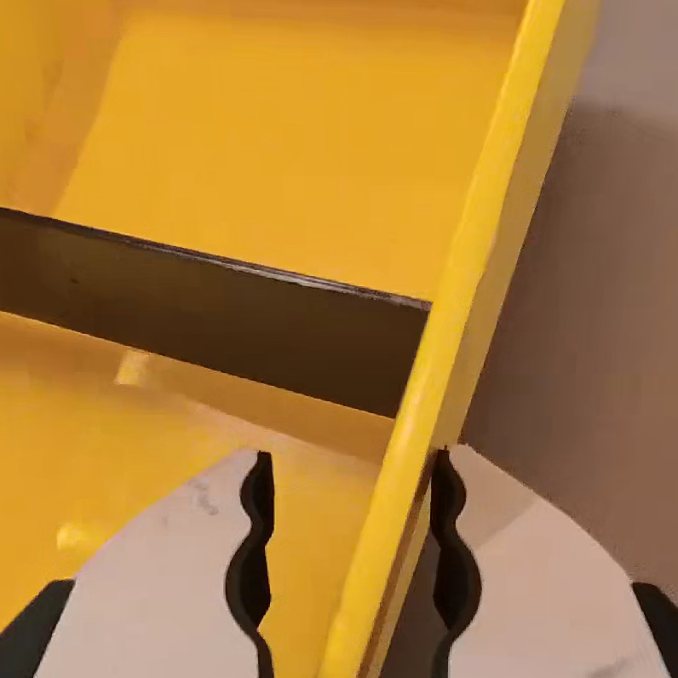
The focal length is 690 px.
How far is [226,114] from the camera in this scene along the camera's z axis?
0.839 ft

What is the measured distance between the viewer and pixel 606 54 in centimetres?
25.9

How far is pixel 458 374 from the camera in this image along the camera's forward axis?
4.60 inches

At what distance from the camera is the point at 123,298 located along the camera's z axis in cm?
18.1

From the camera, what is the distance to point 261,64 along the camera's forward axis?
260 mm

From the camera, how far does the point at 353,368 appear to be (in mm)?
163
